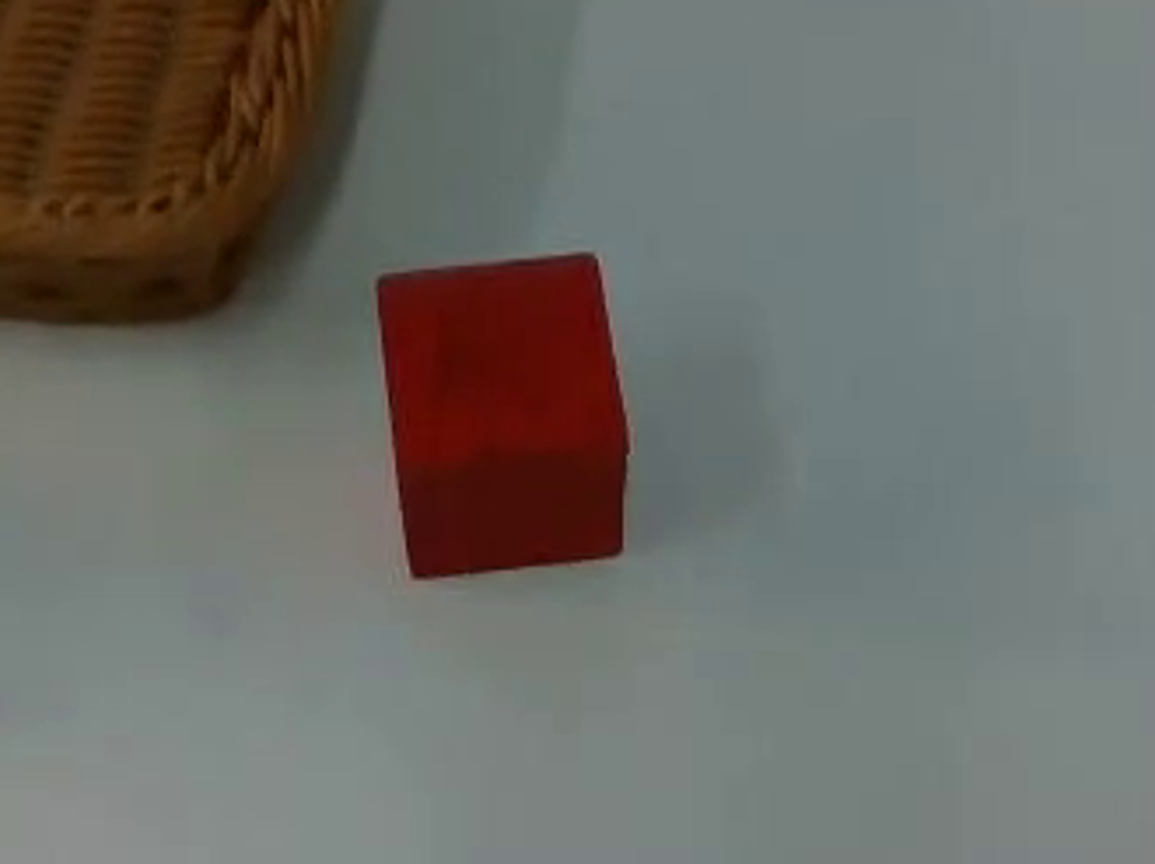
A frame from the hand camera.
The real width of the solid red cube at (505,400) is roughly 5 cm.
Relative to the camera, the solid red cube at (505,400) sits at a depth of 44 cm.
